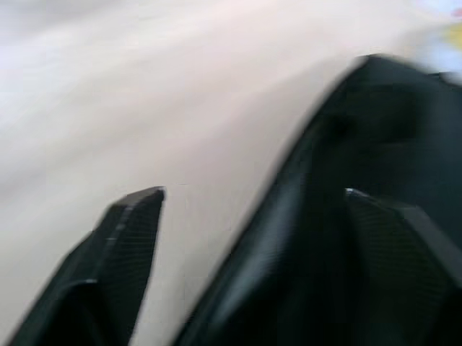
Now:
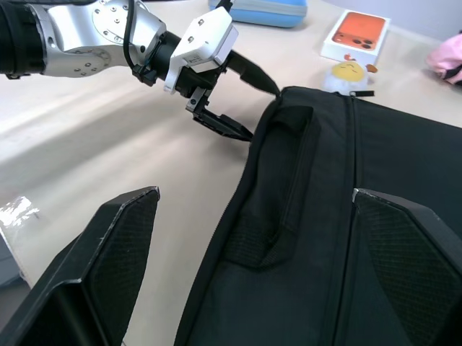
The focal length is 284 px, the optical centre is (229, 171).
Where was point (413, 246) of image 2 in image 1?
on the gripper
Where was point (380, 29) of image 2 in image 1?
out of view
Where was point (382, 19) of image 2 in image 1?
out of view
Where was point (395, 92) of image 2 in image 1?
out of view
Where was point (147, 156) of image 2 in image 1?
[124, 127]
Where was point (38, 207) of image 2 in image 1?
out of view
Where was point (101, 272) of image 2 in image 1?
on the gripper
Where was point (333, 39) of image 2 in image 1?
out of view
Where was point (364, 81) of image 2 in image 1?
out of view
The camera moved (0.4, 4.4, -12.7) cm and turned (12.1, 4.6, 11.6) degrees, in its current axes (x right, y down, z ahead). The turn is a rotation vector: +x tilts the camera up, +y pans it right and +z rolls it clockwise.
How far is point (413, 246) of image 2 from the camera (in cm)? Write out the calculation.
Match in image 1: it moves with the camera, so can't triangulate
Depth by eye ≈ 7.0 cm
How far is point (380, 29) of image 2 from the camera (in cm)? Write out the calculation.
Match in image 1: out of view, so can't triangulate
Depth by eye ≈ 53.2 cm
